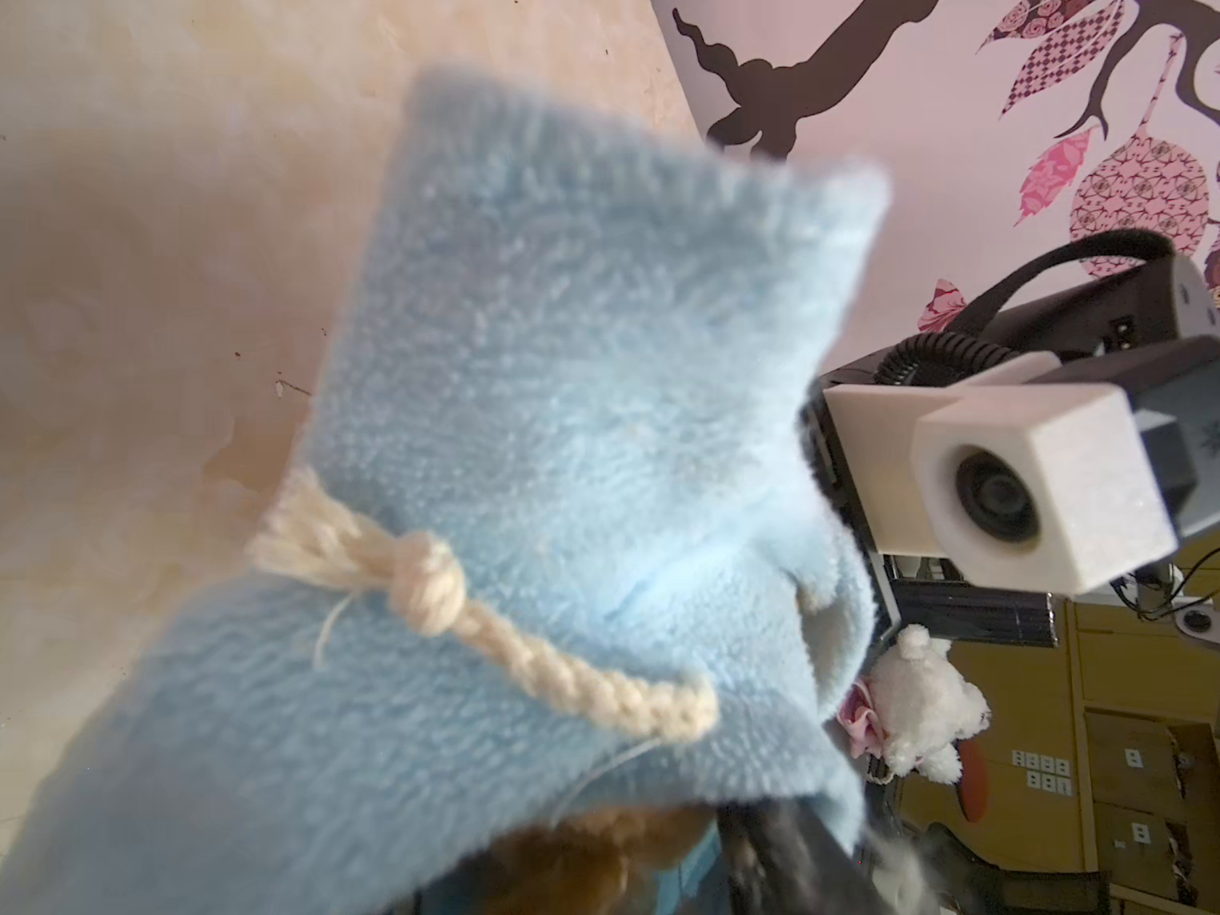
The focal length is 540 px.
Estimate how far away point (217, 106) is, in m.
0.247
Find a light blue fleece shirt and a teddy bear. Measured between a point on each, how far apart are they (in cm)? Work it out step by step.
Light blue fleece shirt: pixel (587, 331), depth ≈ 5.1 cm
Teddy bear: pixel (911, 708), depth ≈ 60.6 cm
Gap across the image ≈ 47.3 cm
Depth gap = 60.6 − 5.1 = 55.5 cm
Straight-line distance = √(gap across the image² + depth gap²) = √(47.3² + 55.5²) = 72.9 cm
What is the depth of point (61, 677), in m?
0.190
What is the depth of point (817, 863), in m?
0.062
